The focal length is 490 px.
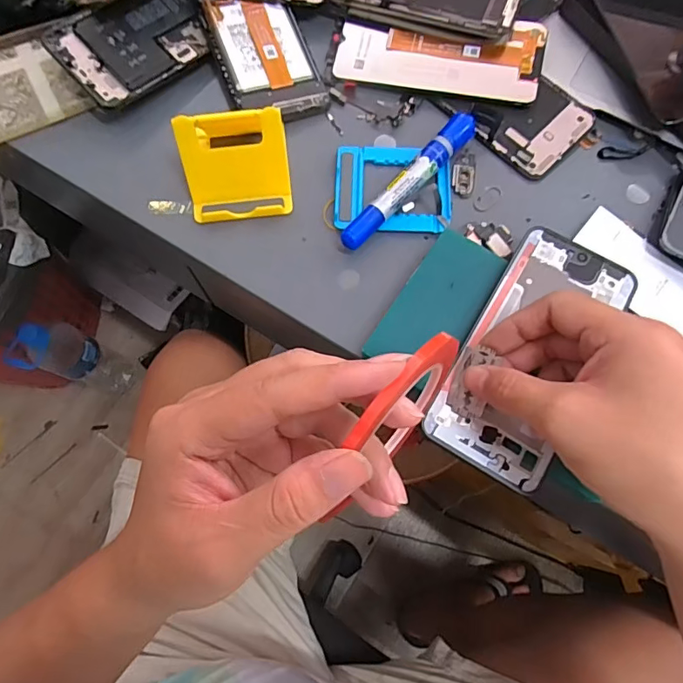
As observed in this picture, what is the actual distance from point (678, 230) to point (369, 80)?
9.84 inches

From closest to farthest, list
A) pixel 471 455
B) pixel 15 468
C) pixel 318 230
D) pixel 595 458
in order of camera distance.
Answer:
pixel 595 458 < pixel 471 455 < pixel 318 230 < pixel 15 468

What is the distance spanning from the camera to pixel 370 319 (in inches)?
13.14

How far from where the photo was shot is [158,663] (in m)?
0.44

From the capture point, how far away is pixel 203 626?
1.511 feet

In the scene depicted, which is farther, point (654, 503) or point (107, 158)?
point (107, 158)

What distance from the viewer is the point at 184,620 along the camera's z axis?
455 millimetres

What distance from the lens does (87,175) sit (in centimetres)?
37.2

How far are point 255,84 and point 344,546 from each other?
840 millimetres

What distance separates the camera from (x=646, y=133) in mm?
375

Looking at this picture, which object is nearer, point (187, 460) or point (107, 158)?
point (187, 460)

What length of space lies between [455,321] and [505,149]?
149 millimetres

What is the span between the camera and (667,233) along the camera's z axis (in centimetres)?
33.5

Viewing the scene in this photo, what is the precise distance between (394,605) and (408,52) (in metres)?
0.90

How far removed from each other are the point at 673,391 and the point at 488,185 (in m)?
0.21

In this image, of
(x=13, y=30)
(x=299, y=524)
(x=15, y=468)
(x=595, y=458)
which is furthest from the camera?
(x=15, y=468)

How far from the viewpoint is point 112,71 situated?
366 mm

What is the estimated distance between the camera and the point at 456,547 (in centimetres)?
97.9

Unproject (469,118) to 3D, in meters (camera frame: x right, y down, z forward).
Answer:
(0.094, -0.164, 0.362)

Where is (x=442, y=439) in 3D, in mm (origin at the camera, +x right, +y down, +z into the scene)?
(60, 58, 291)

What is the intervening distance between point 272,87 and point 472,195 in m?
0.17

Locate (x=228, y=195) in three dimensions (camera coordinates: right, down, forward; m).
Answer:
(-0.081, -0.104, 0.352)
